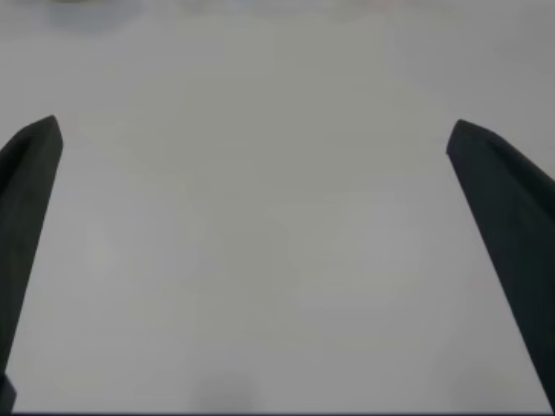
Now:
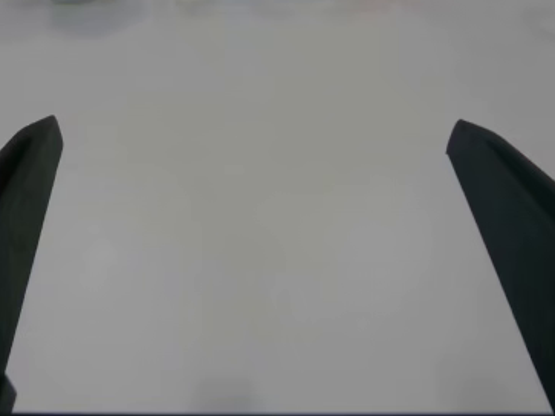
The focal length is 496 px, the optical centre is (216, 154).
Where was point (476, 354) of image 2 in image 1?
[477, 355]
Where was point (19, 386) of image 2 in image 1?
[18, 386]
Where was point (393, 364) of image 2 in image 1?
[394, 366]
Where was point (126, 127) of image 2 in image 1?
[125, 126]
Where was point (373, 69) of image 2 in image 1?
[374, 68]
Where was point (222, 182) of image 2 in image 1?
[222, 182]
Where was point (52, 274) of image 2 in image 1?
[51, 275]
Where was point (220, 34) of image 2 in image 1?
[220, 32]
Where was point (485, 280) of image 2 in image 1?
[487, 281]
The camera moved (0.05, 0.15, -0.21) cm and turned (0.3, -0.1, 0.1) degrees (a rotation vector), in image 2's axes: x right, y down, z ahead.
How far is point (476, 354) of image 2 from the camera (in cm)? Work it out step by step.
Match in image 1: (477, 355)
Lens distortion: small
Corrected for the turn = (477, 355) rotated by (-0.3, 0.1, -0.1) degrees = (479, 358)
Parallax in y = 358 - 354 = 4 px, too small to triangulate
Depth by eye ≈ 22.8 cm
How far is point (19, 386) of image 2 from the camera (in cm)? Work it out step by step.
Match in image 1: (18, 386)
Lens distortion: small
Corrected for the turn = (18, 386) rotated by (-0.3, 0.1, -0.1) degrees = (19, 389)
Parallax in y = 389 - 386 = 3 px, too small to triangulate
Depth by eye ≈ 22.2 cm
